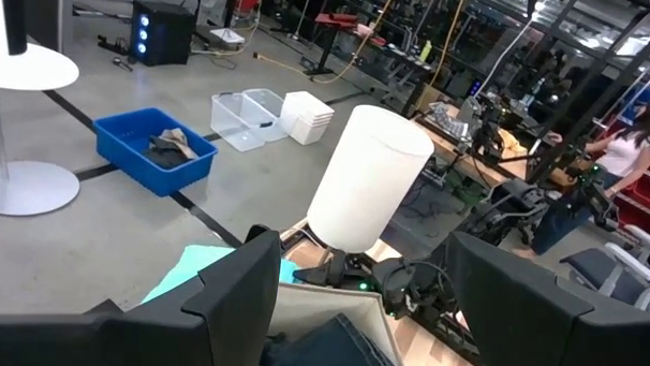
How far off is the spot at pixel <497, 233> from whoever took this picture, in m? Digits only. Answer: 0.60
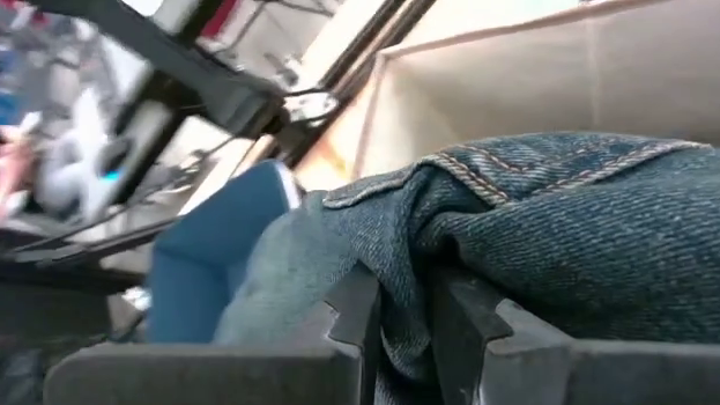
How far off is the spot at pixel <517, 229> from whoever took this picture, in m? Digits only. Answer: 0.08
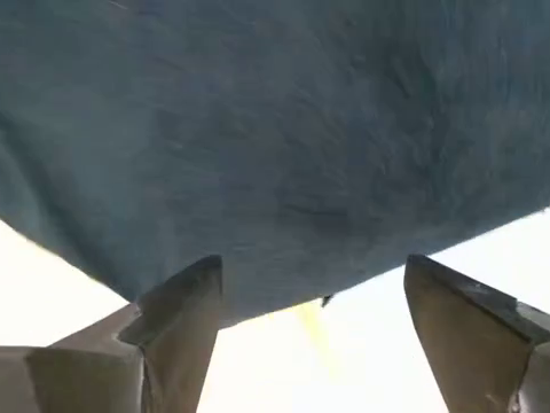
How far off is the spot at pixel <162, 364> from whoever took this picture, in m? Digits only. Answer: 0.06
